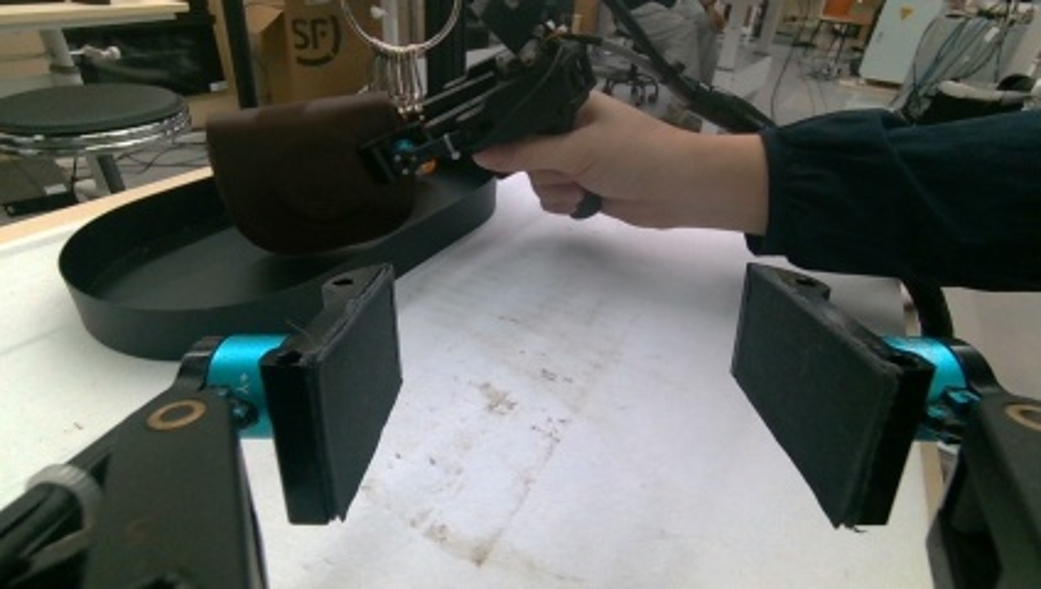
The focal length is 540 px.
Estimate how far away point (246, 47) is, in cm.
33.2
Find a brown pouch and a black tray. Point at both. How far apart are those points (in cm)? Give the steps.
Brown pouch: at (308, 204), depth ~ 30.3 cm
Black tray: at (170, 281), depth ~ 30.7 cm
Difference in the image plane ~ 9.3 cm
Depth difference = 30.7 - 30.3 = 0.4 cm
Straight-line distance = sqrt(difference in the image plane**2 + depth difference**2) = sqrt(9.3**2 + 0.4**2) = 9.3 cm
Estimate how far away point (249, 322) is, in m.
0.25
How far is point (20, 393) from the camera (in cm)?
23.0
